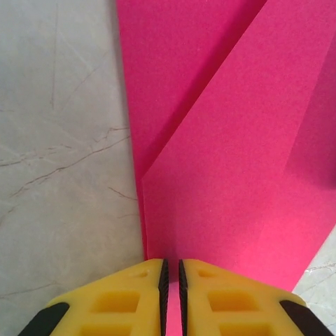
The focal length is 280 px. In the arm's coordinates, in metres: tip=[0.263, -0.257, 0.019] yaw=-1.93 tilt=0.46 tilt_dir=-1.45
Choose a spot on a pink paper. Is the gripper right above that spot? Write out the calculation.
Pink paper: pixel (245, 175)
Where the gripper would land: (171, 270)
Error right in the picture ≈ 0.027 m
Error up in the picture ≈ 0.030 m
Picture right, in the arm's axes = (cos(yaw), sin(yaw)) = (cos(-1.93), sin(-1.93)) = (-0.352, -0.936)
Picture up, in the arm's axes = (-sin(yaw), cos(yaw)) = (0.936, -0.352)
Move = error right · picture right + error up · picture up = 0.027 · (-0.352, -0.936) + 0.030 · (0.936, -0.352) = (0.019, -0.036) m
Goal = tip + move = (0.263, -0.257) + (0.019, -0.036) = (0.282, -0.293) m
Distance to move = √(0.019² + (-0.036)²) = 0.041 m
Lined up (within 0.02 m)? 0.041 ≥ 0.02, so no
